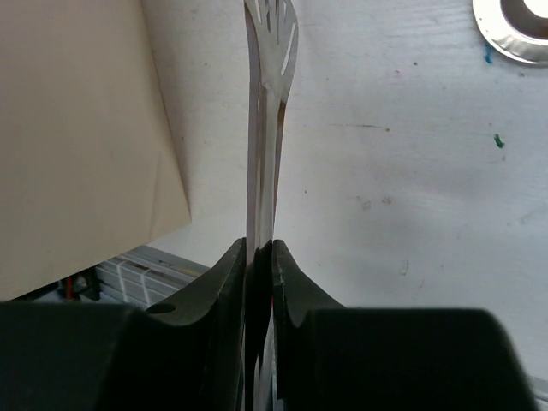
- What's nearer the camera in this picture, the point at <489, 335> or the point at <205, 91>?
1: the point at <205, 91>
2: the point at <489, 335>
- 2
- What distance separates the point at <523, 347> from the camera?
1: 14.1 centimetres
2: 21.8 centimetres
3: 33.9 centimetres
4: 9.1 centimetres
- 2
- How far from the point at <398, 186> is the point at <205, 91>?
1: 35.4 centimetres
2: 8.4 centimetres
3: 17.3 centimetres
- 3
